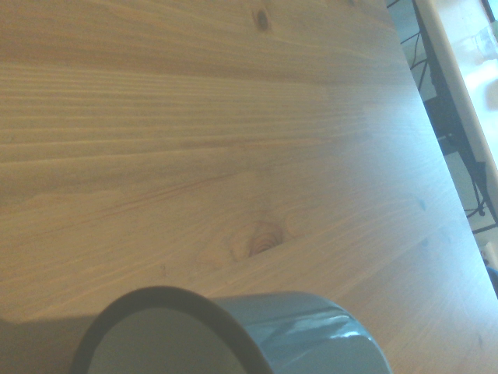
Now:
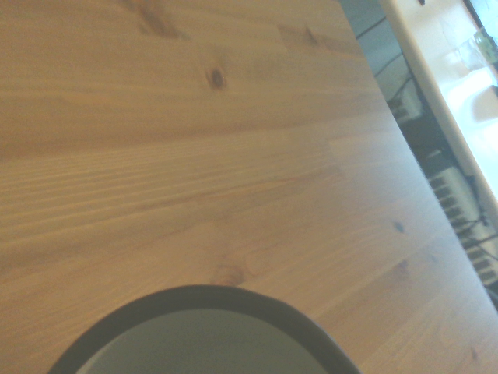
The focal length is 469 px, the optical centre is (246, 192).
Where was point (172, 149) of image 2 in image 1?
[218, 86]
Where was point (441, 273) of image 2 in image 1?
[456, 256]
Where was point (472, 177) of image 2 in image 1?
[484, 163]
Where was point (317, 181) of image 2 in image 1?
[352, 145]
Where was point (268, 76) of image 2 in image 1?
[311, 26]
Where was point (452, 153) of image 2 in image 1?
[464, 138]
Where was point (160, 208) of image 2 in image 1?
[205, 149]
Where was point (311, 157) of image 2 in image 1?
[347, 119]
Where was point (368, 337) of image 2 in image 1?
[394, 313]
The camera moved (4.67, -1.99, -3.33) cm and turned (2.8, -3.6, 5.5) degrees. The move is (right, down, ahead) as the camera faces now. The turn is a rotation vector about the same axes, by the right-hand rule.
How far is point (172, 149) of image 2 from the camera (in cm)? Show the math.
Match in image 1: (218, 86)
Lens distortion: small
Without the rotation = (218, 86) rotated by (-2.8, 3.6, -5.5) degrees = (239, 112)
Parallax in x = 239 - 172 = 67 px
Pixels from centre = 239 - 246 = -7 px
Depth = (focal length · move right - pixels from centre · move ahead) / parallax = (469 · 4.67 - (-7) · (-3.33)) / 67 = (2190.23 - 23.31) / 67 = 2166.92 / 67 = 32.3 cm
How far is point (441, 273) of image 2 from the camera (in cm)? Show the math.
Match in image 1: (456, 256)
Lens distortion: small
Without the rotation = (456, 256) rotated by (-2.8, 3.6, -5.5) degrees = (501, 259)
Parallax in x = 501 - 441 = 60 px
Pixels from centre = 501 - 246 = 255 px
Depth = (focal length · move right - pixels from centre · move ahead) / parallax = (469 · 4.67 - 255 · (-3.33)) / 60 = (2190.23 - (-849.15)) / 60 = 3039.38 / 60 = 50.7 cm
